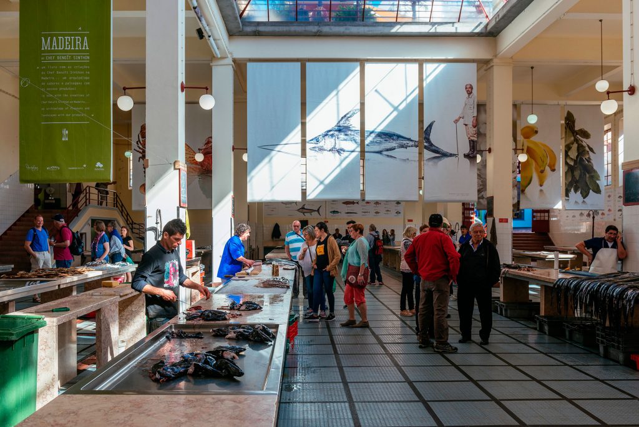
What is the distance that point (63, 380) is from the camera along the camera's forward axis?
4961mm

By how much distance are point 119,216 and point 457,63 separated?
13609mm

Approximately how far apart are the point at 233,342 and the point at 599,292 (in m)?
4.78

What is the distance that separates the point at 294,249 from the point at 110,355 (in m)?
4.65

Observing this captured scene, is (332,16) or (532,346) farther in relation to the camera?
(332,16)

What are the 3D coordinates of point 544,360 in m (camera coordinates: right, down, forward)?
(2.72, 1.78, 5.94)

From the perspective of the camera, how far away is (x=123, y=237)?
12172mm

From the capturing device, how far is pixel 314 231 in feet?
27.2

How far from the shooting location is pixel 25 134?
20.5ft

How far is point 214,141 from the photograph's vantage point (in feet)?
46.0

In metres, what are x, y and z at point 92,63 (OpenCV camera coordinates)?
(-2.93, -1.93, 6.32)

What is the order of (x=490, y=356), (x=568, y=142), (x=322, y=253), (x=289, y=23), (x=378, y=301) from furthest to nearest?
(x=568, y=142) → (x=289, y=23) → (x=378, y=301) → (x=322, y=253) → (x=490, y=356)

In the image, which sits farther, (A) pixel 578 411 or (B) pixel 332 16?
(B) pixel 332 16

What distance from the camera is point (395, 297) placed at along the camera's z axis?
11242mm

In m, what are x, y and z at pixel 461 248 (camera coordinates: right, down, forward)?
(2.00, 0.50, 6.91)

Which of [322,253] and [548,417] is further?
[322,253]

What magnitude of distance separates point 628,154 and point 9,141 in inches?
624

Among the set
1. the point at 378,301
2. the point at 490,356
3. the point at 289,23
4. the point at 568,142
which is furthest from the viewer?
the point at 568,142

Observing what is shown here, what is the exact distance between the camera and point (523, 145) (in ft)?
54.7

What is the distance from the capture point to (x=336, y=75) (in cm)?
1427

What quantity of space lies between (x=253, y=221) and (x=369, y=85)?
10055 millimetres

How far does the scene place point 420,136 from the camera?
22359 mm

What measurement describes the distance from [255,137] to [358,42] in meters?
4.07
